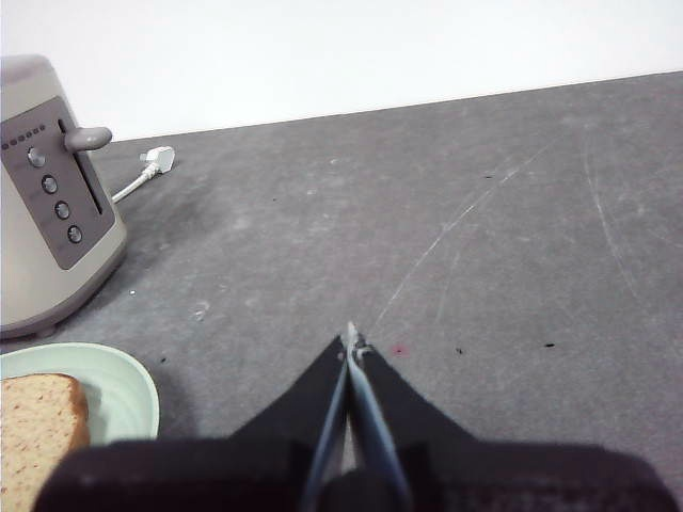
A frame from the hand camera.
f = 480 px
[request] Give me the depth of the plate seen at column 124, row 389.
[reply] 293mm
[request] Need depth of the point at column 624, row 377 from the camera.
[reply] 263mm
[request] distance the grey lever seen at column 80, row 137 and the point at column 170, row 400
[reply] 211mm
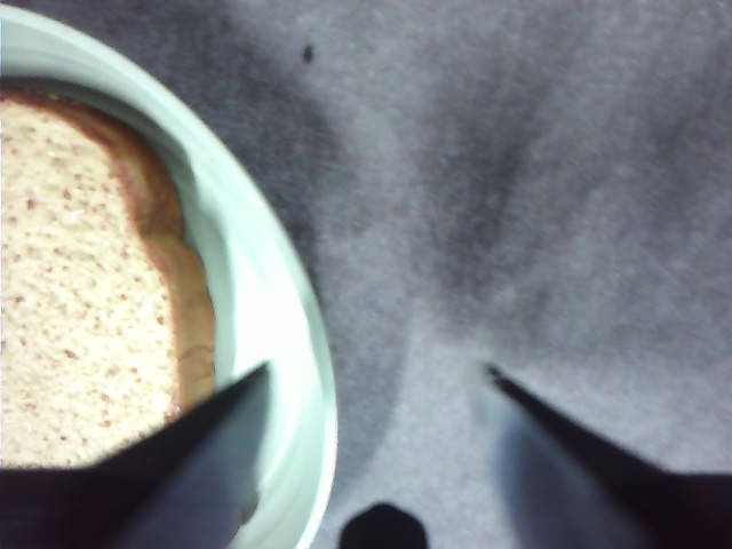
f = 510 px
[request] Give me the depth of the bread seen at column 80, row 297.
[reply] 149mm
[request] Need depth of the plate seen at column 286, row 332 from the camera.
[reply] 150mm
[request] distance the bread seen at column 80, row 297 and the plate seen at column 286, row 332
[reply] 60mm
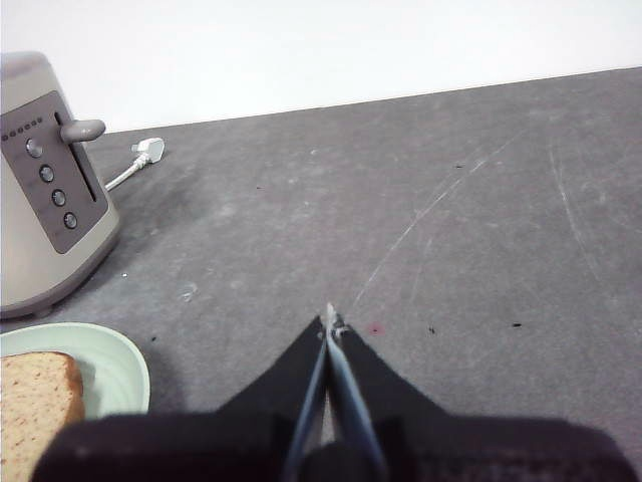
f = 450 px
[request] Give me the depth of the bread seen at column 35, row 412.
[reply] 257mm
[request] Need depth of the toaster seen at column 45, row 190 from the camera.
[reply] 347mm
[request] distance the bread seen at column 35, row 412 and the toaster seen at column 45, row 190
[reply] 170mm
